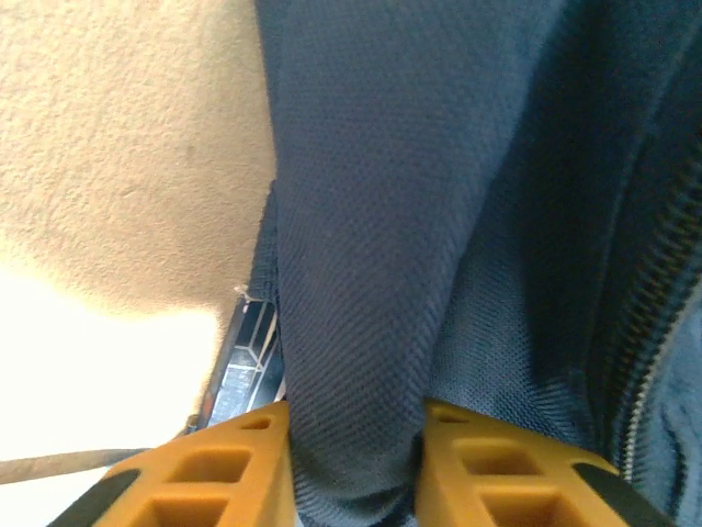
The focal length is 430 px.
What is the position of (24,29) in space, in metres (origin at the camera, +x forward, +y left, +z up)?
(0.070, 0.053, 0.038)

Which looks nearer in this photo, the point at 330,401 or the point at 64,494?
the point at 330,401

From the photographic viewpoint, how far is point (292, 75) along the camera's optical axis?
78mm

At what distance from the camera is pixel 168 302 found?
0.10 metres

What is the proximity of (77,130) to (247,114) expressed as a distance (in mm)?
33

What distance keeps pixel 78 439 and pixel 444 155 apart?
109 millimetres

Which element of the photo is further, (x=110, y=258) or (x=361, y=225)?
(x=110, y=258)

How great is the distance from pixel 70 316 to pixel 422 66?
87mm

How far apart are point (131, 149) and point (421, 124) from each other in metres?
0.06

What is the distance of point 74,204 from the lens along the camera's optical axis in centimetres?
8.4

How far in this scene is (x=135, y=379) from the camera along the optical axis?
106 millimetres

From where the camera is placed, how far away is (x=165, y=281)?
9.9 centimetres

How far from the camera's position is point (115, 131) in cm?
8.2

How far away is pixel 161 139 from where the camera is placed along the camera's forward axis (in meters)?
0.09

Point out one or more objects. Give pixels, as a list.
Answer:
- zip (658, 296)

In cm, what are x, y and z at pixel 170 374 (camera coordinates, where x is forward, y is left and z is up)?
(11.0, 4.5, -2.9)

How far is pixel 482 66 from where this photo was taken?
0.06 metres
